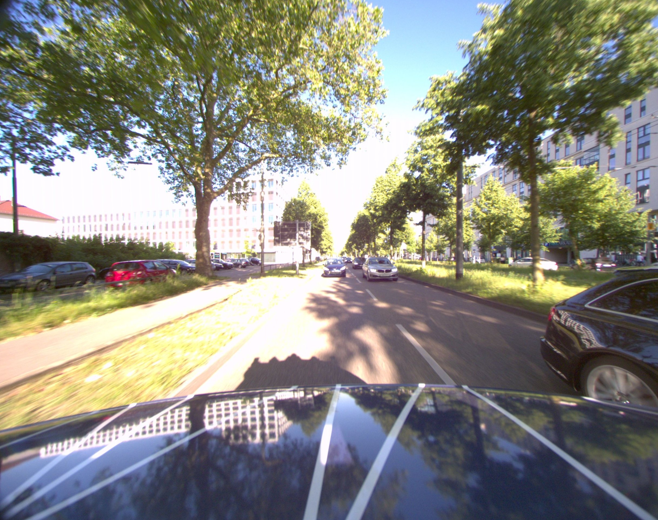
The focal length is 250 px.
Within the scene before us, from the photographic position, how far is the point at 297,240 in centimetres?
2054

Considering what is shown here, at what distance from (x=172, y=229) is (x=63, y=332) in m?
88.5

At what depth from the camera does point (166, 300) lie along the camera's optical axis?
8797mm

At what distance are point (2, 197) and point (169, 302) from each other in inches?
3680

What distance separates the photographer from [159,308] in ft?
24.3

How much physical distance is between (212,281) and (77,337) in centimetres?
894

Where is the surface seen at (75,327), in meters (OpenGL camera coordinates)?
(-5.48, -1.46, -5.57)

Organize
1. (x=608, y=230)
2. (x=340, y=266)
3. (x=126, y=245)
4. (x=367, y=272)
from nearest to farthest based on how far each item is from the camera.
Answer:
(x=367, y=272), (x=340, y=266), (x=608, y=230), (x=126, y=245)

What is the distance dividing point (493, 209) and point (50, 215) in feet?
334

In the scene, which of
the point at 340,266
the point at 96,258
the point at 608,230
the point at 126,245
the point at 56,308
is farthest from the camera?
the point at 126,245

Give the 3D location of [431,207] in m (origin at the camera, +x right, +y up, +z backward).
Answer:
(6.10, 3.08, -14.31)

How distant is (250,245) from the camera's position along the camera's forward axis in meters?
66.8

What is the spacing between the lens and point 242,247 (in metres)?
73.3

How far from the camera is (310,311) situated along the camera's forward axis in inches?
300

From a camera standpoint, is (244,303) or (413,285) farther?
(413,285)

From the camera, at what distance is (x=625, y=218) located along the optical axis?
23889 mm

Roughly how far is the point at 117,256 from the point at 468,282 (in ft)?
102

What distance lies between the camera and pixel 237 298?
8519 mm

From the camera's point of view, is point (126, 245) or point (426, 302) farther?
point (126, 245)

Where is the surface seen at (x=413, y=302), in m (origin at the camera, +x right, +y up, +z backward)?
(2.93, -1.45, -8.38)

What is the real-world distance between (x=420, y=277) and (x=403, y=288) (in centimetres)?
274

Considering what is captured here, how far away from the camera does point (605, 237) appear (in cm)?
2522

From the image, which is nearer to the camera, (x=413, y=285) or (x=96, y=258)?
(x=413, y=285)
